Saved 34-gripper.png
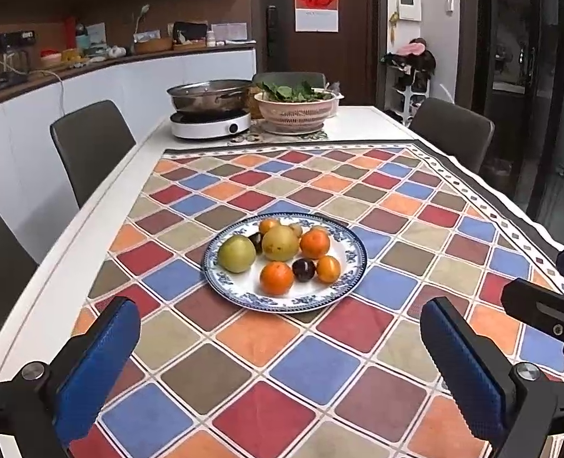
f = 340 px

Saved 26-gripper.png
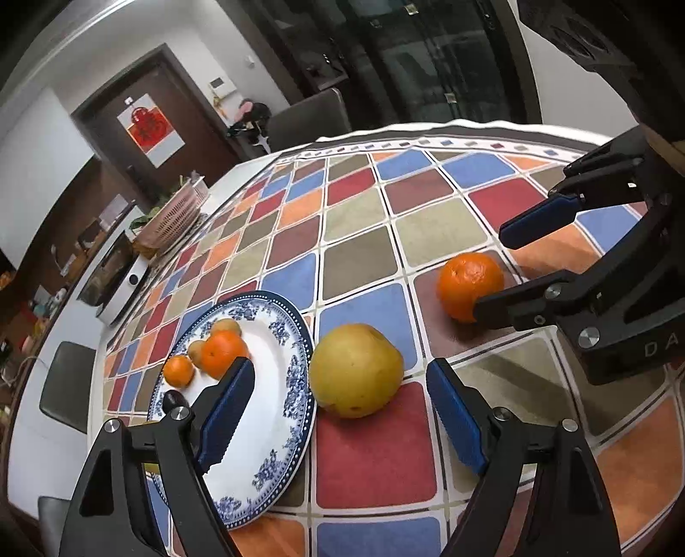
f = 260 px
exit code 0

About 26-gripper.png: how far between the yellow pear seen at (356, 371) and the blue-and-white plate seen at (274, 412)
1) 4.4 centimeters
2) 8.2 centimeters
2) 8.2 centimeters
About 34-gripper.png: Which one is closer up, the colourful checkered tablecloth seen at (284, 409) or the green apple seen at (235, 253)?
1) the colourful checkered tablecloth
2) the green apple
1) the colourful checkered tablecloth
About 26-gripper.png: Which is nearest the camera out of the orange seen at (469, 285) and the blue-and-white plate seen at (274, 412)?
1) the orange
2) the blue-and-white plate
1) the orange
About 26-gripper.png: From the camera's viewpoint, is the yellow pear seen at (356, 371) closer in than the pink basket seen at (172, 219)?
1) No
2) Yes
2) Yes
